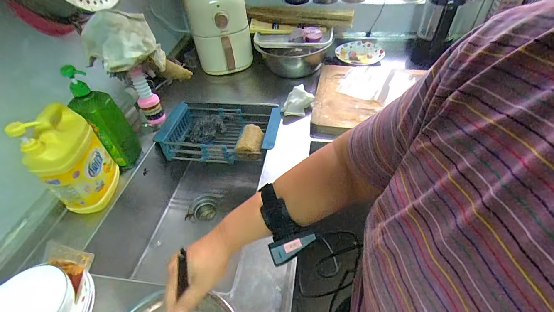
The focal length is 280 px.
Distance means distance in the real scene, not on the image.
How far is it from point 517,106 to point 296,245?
0.977 ft

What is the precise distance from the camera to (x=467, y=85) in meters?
0.19

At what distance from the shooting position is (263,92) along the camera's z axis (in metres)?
1.15

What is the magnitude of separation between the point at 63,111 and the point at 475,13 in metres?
1.28

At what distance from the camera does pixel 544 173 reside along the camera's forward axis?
0.459 ft

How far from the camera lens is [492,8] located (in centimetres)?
88.1

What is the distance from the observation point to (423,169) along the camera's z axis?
0.22 meters

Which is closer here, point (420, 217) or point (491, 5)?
point (420, 217)

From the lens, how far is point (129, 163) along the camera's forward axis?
2.653 ft

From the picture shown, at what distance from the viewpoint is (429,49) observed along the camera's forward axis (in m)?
0.99

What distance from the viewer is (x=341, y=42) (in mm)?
1156

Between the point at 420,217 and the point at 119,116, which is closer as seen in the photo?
the point at 420,217

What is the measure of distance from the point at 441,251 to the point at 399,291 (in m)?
0.05

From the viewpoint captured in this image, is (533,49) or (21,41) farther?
(21,41)

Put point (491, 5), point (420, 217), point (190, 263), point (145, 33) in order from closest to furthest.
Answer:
point (420, 217) → point (190, 263) → point (145, 33) → point (491, 5)

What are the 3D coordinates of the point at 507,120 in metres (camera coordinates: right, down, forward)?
(0.139, -0.022, 0.164)

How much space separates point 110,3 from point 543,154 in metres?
0.80

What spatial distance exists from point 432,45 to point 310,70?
0.44 meters

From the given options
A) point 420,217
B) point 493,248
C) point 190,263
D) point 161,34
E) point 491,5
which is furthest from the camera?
point 161,34

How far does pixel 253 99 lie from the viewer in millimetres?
1156

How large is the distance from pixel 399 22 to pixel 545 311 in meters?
1.23

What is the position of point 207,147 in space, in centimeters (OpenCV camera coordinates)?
(-21.8, -2.8, 88.3)

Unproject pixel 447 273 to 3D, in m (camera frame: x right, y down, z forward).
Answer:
(0.110, 0.075, 0.178)
